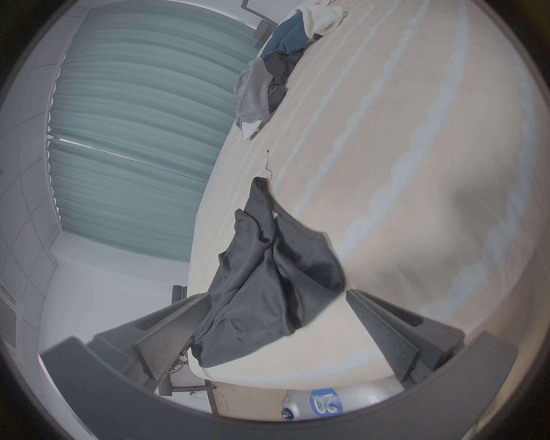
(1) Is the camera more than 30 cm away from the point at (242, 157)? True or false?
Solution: true
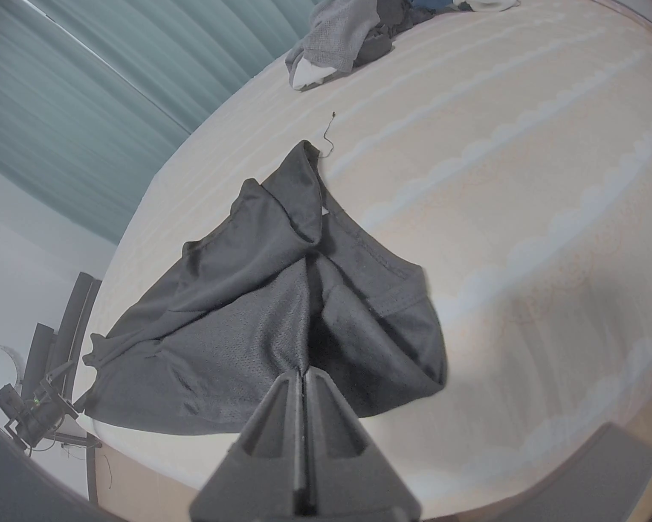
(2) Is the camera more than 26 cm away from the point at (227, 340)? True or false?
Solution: false
